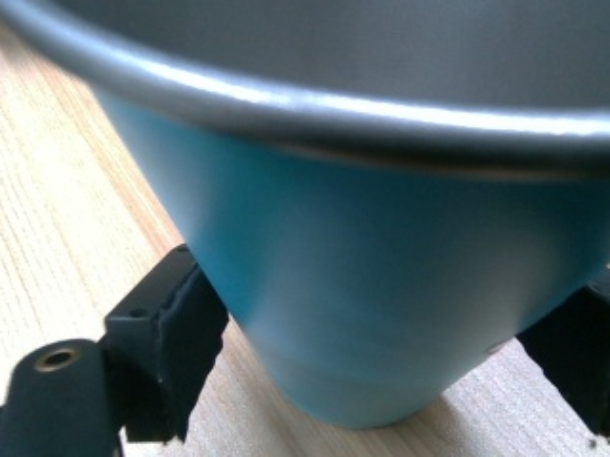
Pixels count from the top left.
What is the direct line distance between the spot at pixel column 448, row 412 and the spot at pixel column 248, row 366 (centimetres)? Digits only.
6.0
What's the camera depth reading for the spot at pixel column 448, row 412 (centimetres)? Digits only.
11.5
Does the camera see the spot at pixel column 599, row 288 from a shorter distance than the spot at pixel column 63, row 240?
Yes
How far does the spot at pixel column 490, row 412 lie from the point of view of this shot (centimetres)? Digits only.
11.4
